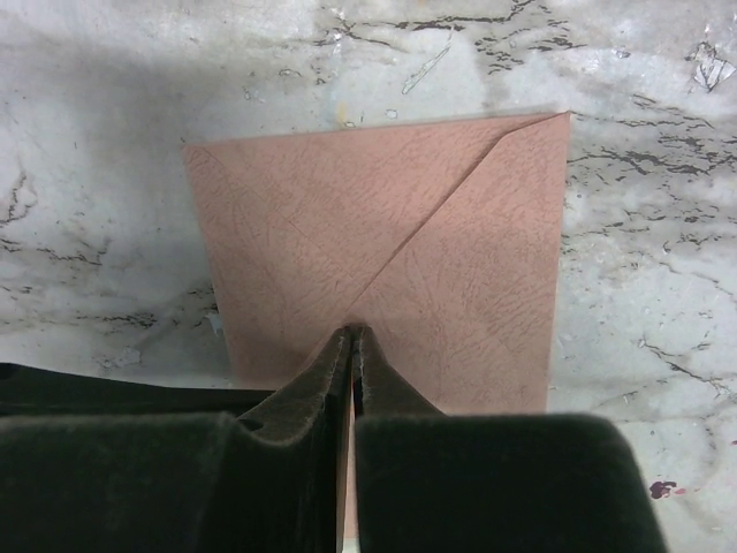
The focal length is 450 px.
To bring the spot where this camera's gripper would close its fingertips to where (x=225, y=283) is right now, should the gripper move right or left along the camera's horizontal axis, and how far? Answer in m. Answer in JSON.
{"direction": "left", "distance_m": 0.044}

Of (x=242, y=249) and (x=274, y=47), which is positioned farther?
(x=242, y=249)

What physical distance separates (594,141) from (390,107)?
56mm

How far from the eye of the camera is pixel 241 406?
0.124 m

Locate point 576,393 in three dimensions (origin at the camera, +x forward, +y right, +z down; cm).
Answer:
(15.2, 6.9, 3.9)

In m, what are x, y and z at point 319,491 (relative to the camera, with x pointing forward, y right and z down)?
(0.062, -0.007, 0.029)

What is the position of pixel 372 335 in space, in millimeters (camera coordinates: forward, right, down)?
(137, 0, 17)

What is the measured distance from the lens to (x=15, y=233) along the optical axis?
0.505 ft

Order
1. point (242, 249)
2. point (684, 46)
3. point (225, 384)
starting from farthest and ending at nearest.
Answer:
1. point (225, 384)
2. point (242, 249)
3. point (684, 46)

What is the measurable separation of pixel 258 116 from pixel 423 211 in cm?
5.5

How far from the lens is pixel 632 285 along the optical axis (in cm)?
13.5

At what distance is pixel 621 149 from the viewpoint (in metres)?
0.121

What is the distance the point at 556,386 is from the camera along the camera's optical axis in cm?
15.2

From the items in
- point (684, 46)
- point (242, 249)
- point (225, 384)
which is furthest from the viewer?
point (225, 384)

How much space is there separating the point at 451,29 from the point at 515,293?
76 millimetres

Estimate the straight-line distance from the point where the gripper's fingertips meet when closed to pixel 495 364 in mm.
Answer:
48

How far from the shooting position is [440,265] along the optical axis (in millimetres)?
138

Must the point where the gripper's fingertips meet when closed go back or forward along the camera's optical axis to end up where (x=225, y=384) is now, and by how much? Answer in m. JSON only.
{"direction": "forward", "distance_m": 0.019}

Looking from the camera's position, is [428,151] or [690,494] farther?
[690,494]

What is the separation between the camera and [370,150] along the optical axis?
0.128m

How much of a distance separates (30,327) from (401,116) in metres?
0.158

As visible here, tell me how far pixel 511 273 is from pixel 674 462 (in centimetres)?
9.6

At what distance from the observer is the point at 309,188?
0.134 m

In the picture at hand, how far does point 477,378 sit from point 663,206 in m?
0.076

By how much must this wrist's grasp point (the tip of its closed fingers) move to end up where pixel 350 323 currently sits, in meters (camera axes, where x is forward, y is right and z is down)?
(0.001, -0.001, -0.005)

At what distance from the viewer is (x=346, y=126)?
0.418 ft
